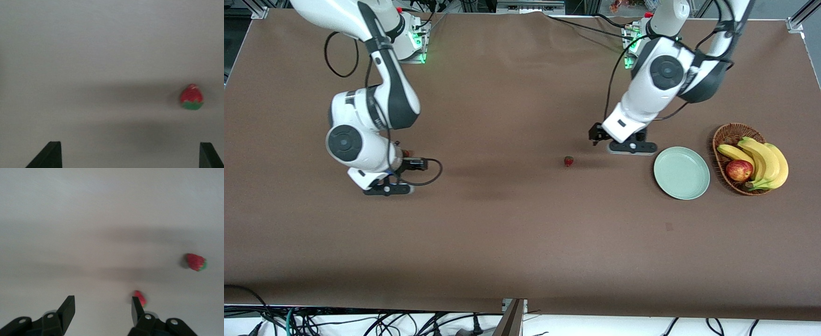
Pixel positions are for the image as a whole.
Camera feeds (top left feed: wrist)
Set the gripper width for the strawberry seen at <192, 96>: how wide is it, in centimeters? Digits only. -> 3.3
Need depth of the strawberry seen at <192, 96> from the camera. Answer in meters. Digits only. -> 0.326
